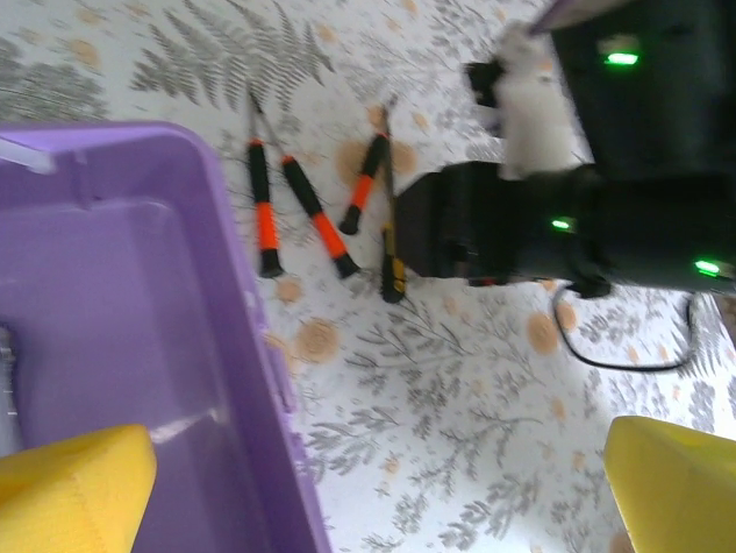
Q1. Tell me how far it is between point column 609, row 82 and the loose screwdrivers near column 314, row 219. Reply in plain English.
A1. The segment joining point column 609, row 82 and the loose screwdrivers near column 314, row 219 has a length of 20.9 cm.

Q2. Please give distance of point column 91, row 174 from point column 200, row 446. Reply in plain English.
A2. The distance of point column 91, row 174 from point column 200, row 446 is about 15.3 cm.

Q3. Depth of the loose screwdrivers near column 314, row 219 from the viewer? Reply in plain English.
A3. Seen from the camera, the loose screwdrivers near column 314, row 219 lies at a depth of 31.8 cm.

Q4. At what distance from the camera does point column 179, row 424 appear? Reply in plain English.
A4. Seen from the camera, point column 179, row 424 lies at a depth of 24.6 cm.

